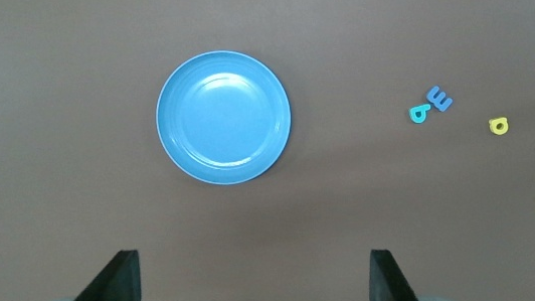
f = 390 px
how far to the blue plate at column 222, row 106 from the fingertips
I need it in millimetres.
438 mm

